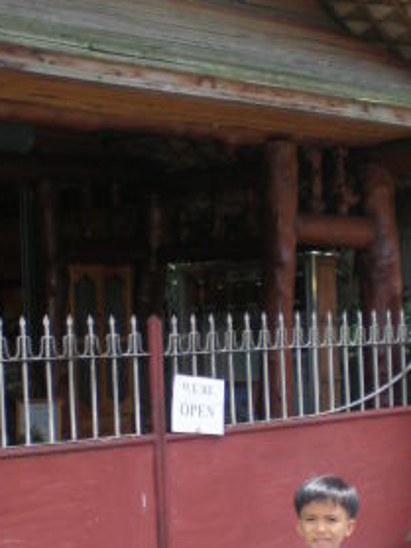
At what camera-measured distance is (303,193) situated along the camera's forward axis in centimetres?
919

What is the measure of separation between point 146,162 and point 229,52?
2526 millimetres

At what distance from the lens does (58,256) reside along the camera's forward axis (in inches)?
392

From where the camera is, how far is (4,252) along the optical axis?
34.9 ft

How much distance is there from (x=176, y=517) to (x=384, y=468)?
6.30 ft

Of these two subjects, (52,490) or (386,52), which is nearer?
(52,490)

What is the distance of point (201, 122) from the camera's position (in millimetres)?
8081

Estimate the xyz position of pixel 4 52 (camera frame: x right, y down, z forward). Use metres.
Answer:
(-0.89, -0.98, 5.83)

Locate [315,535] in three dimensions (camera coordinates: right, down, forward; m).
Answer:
(0.39, 0.92, 4.53)

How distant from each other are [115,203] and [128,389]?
1.47 m

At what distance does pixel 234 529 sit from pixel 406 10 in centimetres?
364

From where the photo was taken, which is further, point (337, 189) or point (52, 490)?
point (337, 189)

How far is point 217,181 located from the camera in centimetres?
935

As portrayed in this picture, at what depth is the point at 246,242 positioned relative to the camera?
9.28 metres

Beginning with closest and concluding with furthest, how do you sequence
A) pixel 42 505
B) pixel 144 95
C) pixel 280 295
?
pixel 42 505 → pixel 144 95 → pixel 280 295

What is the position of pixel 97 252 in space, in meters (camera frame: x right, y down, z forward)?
(-0.84, -0.17, 10.06)

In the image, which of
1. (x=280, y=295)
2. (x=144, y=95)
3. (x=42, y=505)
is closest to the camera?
(x=42, y=505)

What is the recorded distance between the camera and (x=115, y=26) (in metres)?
7.02

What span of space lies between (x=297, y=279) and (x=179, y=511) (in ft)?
15.7

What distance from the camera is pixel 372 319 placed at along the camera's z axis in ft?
26.4

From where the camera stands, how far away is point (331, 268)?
10.6 meters

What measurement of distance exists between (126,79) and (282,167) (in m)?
2.36
